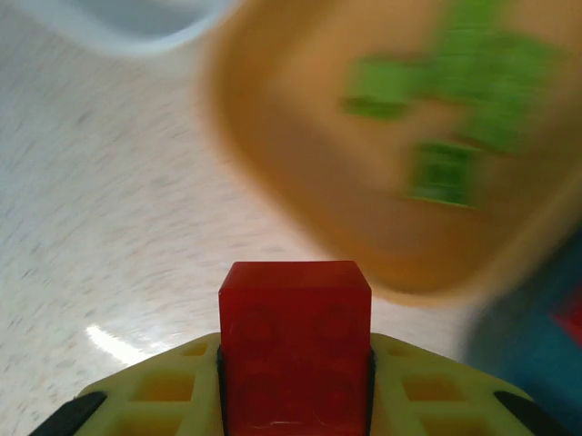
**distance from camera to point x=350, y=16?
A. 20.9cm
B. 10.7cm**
A

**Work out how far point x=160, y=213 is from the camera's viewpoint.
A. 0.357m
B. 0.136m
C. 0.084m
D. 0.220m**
D

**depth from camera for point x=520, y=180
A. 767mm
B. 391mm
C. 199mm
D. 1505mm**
C

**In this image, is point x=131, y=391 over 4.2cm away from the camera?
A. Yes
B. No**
A

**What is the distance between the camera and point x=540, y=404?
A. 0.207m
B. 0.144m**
A

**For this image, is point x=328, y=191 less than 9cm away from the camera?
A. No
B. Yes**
A

